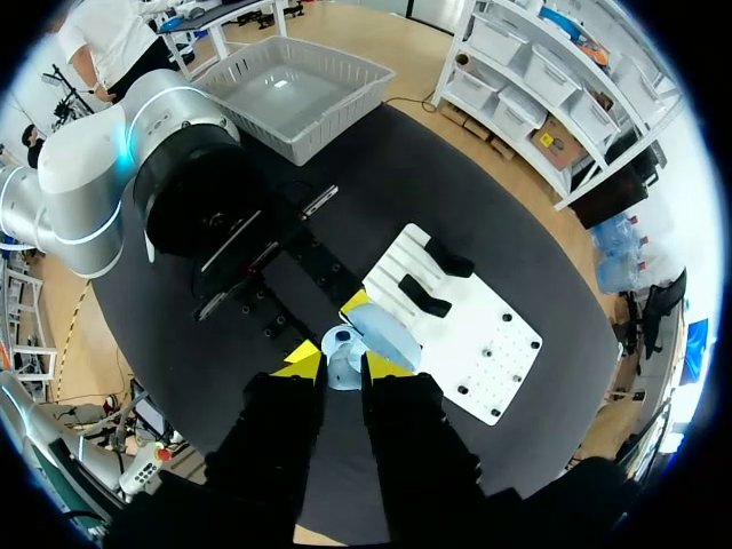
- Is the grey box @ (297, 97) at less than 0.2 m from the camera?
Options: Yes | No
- No
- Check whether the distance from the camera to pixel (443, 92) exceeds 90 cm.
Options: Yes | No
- Yes
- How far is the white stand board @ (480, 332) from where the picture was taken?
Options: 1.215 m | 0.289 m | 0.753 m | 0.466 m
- 0.289 m
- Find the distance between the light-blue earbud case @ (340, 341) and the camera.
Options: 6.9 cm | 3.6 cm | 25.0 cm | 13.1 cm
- 13.1 cm
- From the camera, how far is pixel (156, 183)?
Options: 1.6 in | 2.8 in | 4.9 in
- 2.8 in
